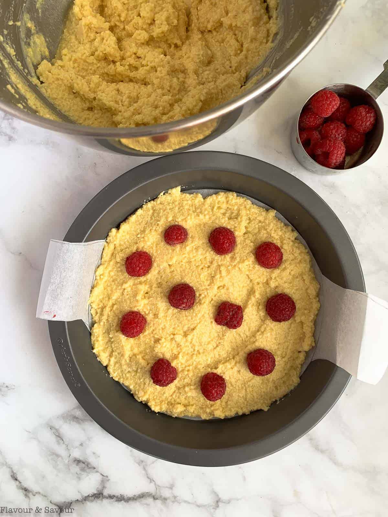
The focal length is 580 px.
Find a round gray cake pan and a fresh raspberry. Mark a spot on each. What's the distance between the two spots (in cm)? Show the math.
Round gray cake pan: at (237, 428), depth ≈ 46.0 cm
Fresh raspberry: at (329, 152), depth ≈ 44.4 cm
Offset in the image plane ≈ 22.5 cm
Depth offset = 46.0 − 44.4 = 1.6 cm
Total distance = √(offset in the image plane² + depth offset²) = √(22.5² + 1.6²) = 22.6 cm
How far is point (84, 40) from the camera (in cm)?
42.9
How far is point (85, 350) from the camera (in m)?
0.467
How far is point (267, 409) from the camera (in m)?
0.463
